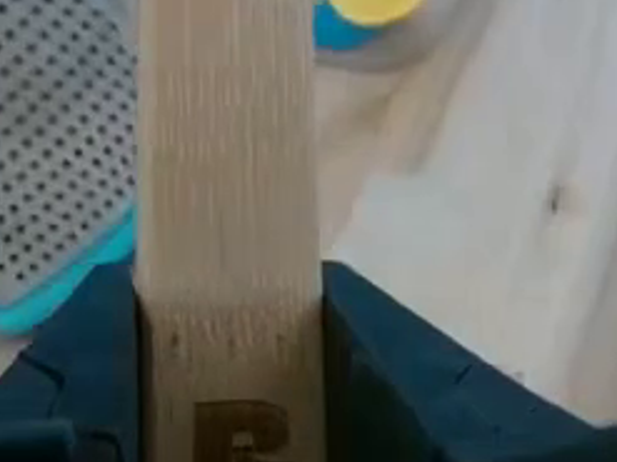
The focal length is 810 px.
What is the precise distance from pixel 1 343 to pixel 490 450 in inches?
12.94

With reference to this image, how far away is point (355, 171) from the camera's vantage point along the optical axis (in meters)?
0.356

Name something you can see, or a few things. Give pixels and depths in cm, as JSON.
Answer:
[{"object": "light wooden spatula", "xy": [223, 81], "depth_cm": 9.1}]

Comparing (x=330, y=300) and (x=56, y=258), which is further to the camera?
(x=56, y=258)

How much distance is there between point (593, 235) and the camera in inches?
12.13

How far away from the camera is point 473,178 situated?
13.25 inches

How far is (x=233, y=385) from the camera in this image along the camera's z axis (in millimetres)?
89

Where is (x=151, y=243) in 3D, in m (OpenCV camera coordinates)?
(-0.017, 0.001, 0.089)

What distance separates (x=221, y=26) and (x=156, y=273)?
1.14 inches

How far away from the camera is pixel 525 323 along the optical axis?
29.6 cm

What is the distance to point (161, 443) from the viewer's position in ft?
0.284

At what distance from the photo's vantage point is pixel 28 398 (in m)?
0.066

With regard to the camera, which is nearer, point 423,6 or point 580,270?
point 580,270

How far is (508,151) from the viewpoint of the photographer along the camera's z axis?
1.111ft

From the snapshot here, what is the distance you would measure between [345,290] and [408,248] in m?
0.230

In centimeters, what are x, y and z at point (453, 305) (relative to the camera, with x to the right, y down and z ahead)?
(5.0, 2.6, 30.6)

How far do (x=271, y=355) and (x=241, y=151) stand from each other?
23mm

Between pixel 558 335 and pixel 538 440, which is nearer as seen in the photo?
pixel 538 440
